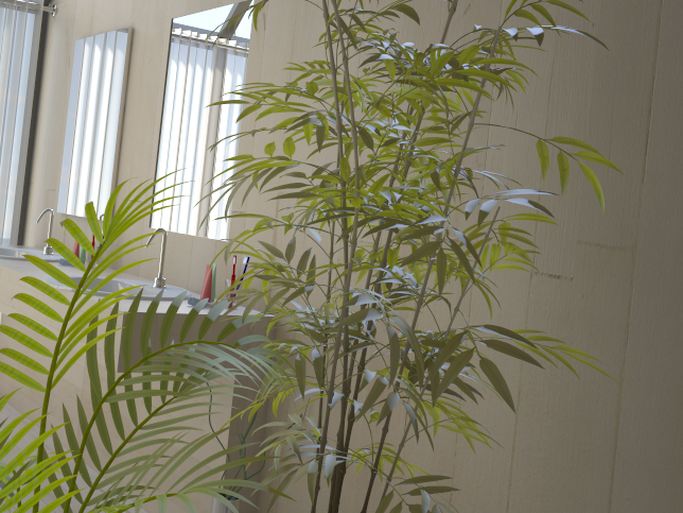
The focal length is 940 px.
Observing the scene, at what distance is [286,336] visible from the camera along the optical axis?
9.69ft

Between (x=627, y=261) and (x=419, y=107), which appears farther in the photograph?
(x=627, y=261)

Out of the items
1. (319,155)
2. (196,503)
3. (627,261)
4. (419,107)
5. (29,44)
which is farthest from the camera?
(29,44)

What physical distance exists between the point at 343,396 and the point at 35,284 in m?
0.74

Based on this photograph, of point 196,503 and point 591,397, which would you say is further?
point 196,503

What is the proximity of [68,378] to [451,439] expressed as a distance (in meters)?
2.22

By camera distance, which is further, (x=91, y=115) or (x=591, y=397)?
(x=91, y=115)

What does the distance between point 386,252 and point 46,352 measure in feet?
2.42

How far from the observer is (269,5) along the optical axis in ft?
10.4

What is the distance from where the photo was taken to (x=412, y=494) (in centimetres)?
173

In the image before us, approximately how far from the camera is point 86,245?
1.25 metres

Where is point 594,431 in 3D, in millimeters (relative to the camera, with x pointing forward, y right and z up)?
(2028, 522, -361)

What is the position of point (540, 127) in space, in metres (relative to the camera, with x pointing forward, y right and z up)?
(2.18, 0.45, 0.30)

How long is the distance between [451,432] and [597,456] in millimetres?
428

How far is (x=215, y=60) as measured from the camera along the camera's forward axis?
3.45m

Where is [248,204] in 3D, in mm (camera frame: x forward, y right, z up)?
(3186, -317, 177)

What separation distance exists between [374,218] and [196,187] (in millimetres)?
1903

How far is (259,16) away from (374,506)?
1667mm

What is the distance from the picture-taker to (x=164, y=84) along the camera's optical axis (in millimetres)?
3775

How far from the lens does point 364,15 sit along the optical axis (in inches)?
108

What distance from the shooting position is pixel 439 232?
154 cm

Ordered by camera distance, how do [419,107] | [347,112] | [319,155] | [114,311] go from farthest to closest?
1. [319,155]
2. [347,112]
3. [419,107]
4. [114,311]

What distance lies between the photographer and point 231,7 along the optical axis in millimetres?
3376
